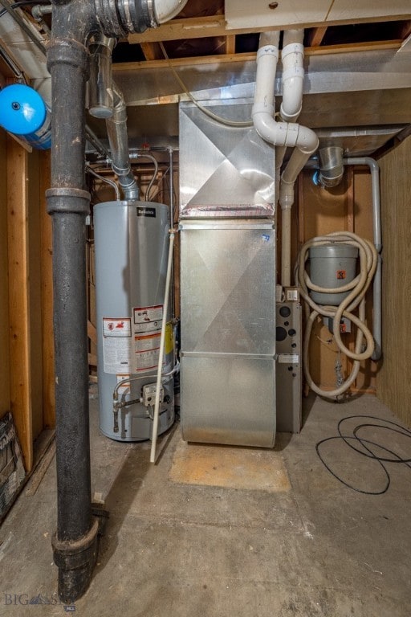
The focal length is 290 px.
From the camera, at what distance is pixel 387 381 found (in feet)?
8.18

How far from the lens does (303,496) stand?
5.04 feet

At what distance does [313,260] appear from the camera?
8.18 feet

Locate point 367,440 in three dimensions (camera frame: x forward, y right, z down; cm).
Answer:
(202, 114, 93)

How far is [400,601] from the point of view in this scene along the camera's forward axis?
3.47ft

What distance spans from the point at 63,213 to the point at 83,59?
553 mm

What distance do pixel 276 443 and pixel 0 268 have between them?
6.77 ft

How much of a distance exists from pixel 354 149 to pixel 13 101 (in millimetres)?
2477

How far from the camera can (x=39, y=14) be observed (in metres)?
1.25

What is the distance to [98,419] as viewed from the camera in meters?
2.34

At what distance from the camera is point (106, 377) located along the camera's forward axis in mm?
1975

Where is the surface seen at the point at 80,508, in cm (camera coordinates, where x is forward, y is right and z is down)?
(110, -48, 77)

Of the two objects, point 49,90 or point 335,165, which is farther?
point 335,165

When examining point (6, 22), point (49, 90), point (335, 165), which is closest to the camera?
point (6, 22)

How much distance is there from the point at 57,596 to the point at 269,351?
1.44m

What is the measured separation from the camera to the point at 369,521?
138cm

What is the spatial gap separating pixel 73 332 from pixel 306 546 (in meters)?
1.35

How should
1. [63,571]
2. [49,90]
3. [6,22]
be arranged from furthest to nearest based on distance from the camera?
[49,90] > [6,22] > [63,571]

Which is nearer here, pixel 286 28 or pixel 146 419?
pixel 286 28

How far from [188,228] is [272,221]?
1.71 ft

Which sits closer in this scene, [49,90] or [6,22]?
[6,22]

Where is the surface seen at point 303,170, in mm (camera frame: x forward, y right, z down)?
(2670, 910, -1285)

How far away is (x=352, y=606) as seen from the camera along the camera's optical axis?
3.42 feet
